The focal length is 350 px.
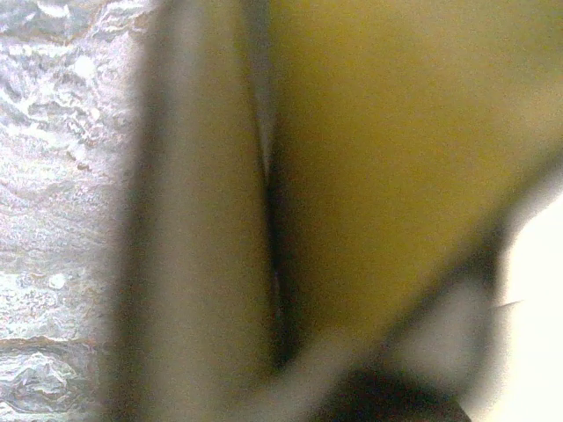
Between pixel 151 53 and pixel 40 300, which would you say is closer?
pixel 40 300

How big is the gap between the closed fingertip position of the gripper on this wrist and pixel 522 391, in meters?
0.114

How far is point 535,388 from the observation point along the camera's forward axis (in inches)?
5.54

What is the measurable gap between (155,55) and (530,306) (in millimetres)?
303

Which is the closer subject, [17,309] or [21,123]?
[17,309]

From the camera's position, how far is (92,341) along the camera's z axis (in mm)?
216

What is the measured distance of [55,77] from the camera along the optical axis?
0.275m

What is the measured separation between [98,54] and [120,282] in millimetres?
191

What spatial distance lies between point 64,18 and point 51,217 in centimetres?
18.0

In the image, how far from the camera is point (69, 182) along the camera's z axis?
0.248 meters

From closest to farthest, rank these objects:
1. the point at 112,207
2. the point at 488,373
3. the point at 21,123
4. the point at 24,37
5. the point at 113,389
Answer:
the point at 488,373 → the point at 113,389 → the point at 112,207 → the point at 21,123 → the point at 24,37

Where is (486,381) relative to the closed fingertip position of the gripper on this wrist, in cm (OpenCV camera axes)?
(8.2, 3.6, 4.8)

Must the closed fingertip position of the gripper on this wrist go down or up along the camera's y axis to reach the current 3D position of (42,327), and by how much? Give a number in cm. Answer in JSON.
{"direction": "down", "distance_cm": 3.9}

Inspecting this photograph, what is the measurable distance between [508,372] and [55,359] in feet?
0.814

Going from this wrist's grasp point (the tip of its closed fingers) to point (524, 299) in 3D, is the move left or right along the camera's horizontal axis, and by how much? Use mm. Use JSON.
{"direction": "right", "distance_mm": 102}

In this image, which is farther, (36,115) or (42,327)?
(36,115)

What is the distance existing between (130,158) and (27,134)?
3.35 inches

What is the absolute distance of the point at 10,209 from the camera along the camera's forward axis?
0.242m

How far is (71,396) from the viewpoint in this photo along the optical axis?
207 millimetres

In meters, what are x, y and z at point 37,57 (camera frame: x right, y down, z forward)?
(-0.205, -0.127, 0.281)

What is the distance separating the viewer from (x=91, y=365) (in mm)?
212

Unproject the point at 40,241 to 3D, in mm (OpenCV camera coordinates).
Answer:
(-169, 21, 235)

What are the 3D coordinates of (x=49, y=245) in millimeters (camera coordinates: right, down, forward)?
(-162, 23, 235)

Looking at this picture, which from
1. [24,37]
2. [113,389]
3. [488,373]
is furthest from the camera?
[24,37]

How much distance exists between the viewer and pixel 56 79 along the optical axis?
0.275 m

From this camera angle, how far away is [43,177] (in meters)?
0.250

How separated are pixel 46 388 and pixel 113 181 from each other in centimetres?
13.7
